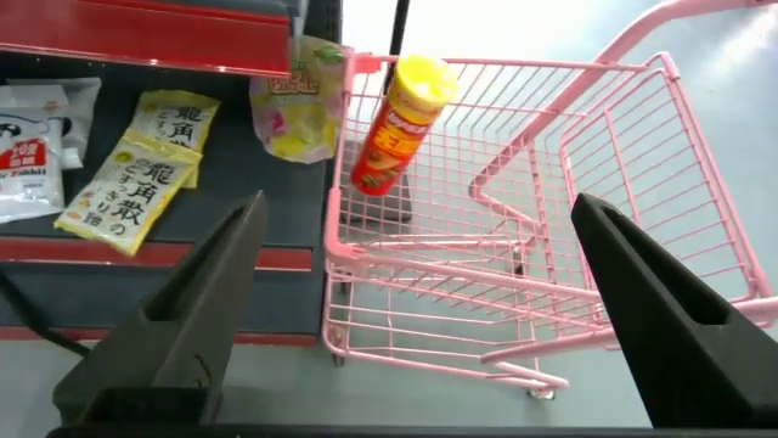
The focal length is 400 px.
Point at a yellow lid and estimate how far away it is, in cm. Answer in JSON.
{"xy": [428, 78], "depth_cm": 41.1}
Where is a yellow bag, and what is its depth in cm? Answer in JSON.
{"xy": [112, 213], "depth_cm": 58.8}
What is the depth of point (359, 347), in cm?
101.6
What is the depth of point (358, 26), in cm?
159.7
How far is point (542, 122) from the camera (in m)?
0.694
